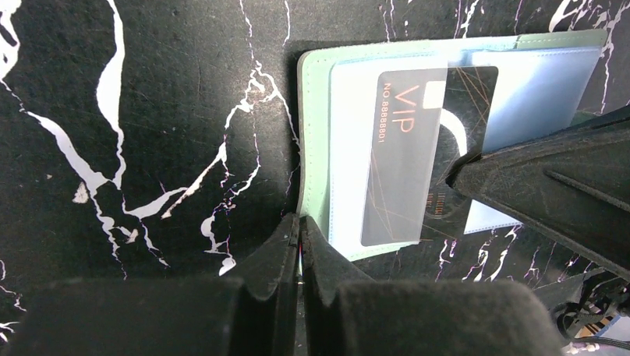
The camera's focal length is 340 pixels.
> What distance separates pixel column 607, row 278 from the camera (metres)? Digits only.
0.343
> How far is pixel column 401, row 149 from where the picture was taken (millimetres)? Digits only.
149
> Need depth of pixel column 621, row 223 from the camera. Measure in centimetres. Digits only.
13.6
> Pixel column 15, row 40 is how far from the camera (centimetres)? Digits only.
8.5
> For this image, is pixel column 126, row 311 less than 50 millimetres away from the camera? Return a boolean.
true
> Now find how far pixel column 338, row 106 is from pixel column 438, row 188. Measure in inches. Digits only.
2.8
